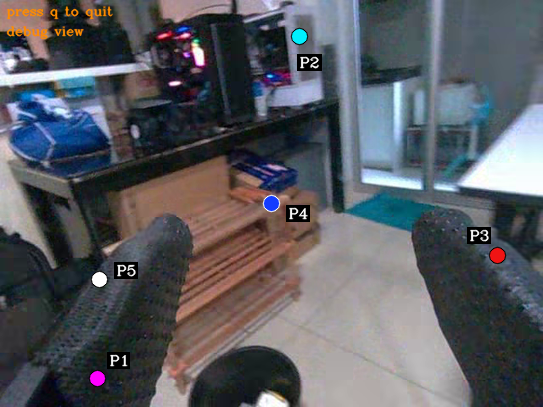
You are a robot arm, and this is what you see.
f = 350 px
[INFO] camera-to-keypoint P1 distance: 0.07 m
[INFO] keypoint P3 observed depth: 0.07 m
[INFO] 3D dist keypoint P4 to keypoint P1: 1.08 m
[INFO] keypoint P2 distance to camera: 1.51 m
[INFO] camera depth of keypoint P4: 1.15 m
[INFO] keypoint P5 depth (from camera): 0.07 m
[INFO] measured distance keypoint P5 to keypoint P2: 1.63 m
